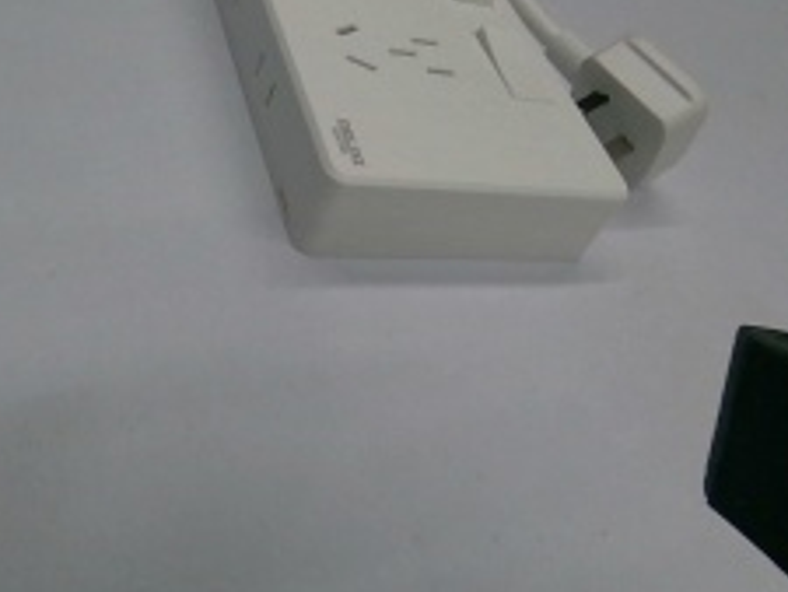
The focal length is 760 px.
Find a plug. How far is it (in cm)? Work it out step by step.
Position in the image: (642, 99)
Edge pixels: (605, 49), (677, 156)
Size in the image = sqrt((677 - 605)^2 + (156 - 49)^2) = 129 px
True size ≈ 3.8 cm
Depth = focal length * true size / size in the image = 760 * 3.8 / 129 = 22.4 cm
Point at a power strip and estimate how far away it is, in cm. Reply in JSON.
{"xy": [436, 148], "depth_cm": 17.9}
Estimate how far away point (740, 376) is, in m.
0.09
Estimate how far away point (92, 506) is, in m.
0.13
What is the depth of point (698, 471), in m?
0.18
